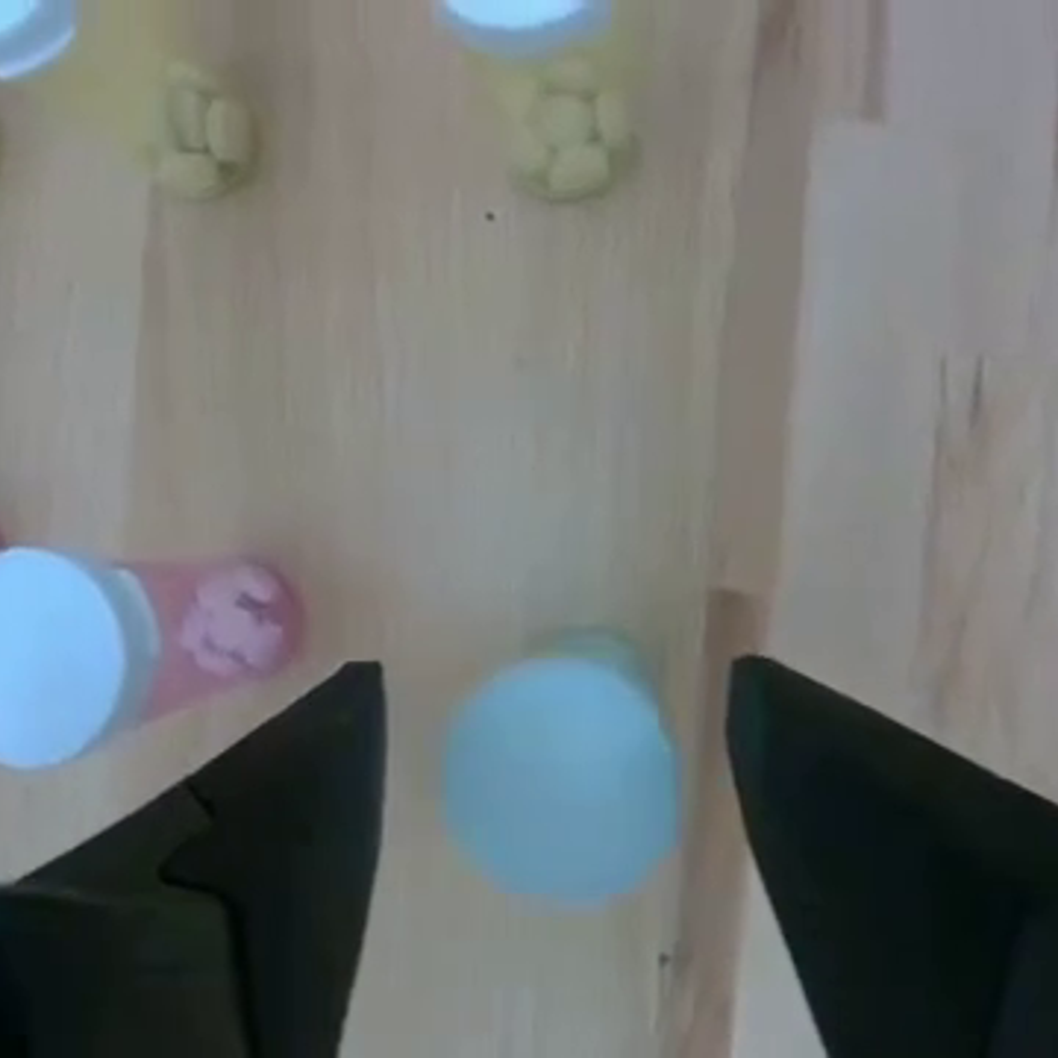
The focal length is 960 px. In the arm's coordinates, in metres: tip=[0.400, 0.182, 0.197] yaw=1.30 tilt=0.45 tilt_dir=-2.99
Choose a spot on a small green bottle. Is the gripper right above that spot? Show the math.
Small green bottle: at (559, 774)
Going straight down, the gripper lands at: (556, 704)
Gap right in the picture ≈ 0.001 m
Gap up in the picture ≈ -0.005 m
Picture right, in the arm's axes = (cos(yaw), sin(yaw)) = (cos(1.30), sin(1.30)) = (0.267, 0.964)
Picture up, in the arm's axes = (-sin(yaw), cos(yaw)) = (-0.964, 0.267)
Move = gap right × picture right + gap up × picture up = 0.001 × (0.267, 0.964) + (-0.005) × (-0.964, 0.267) = (0.005, 0.000) m
New position = tip + move = (0.400, 0.182) + (0.005, 0.000) = (0.405, 0.182) m
Distance to move = √(0.005² + 0.000²) = 0.005 m
Lined up (within 0.02 m)? 0.005 < 0.02, so yes
